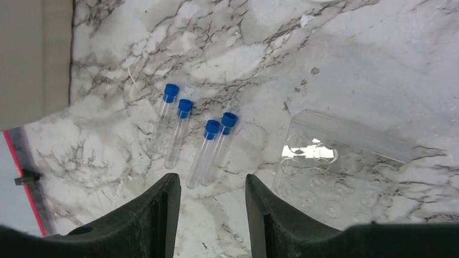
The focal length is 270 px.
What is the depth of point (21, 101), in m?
0.30
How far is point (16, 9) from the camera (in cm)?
25.5
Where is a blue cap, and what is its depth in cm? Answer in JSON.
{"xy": [213, 125], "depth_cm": 25.0}
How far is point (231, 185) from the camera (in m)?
0.27
